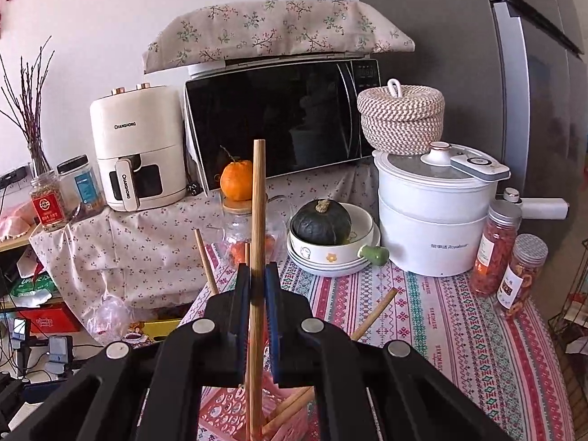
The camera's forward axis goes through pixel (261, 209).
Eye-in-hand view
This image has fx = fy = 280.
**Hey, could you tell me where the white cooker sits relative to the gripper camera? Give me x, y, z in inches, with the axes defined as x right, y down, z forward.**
(9.7, -0.4, 12.8)

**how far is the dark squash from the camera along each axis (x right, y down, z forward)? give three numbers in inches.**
(4.3, 1.2, 17.4)

